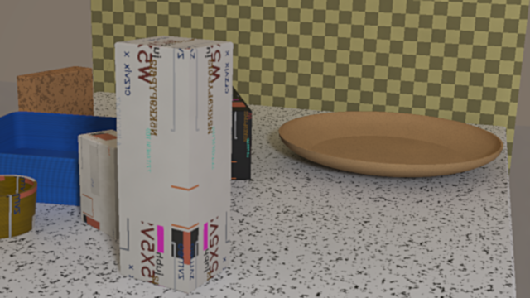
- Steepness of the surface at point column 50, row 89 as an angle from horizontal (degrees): 90
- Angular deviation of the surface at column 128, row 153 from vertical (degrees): 0
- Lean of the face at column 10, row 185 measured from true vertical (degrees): 6
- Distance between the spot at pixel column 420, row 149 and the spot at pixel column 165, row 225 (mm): 384
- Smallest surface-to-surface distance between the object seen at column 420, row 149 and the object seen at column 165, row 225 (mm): 194
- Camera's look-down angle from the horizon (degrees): 15
